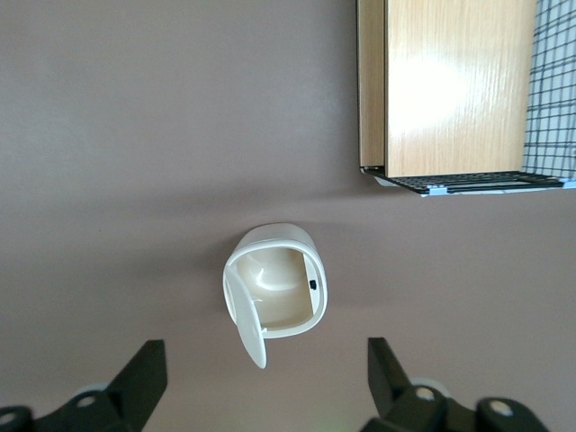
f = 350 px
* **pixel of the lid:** (245, 319)
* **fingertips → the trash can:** 373 mm.
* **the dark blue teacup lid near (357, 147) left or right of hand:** No dark blue teacup lid visible.
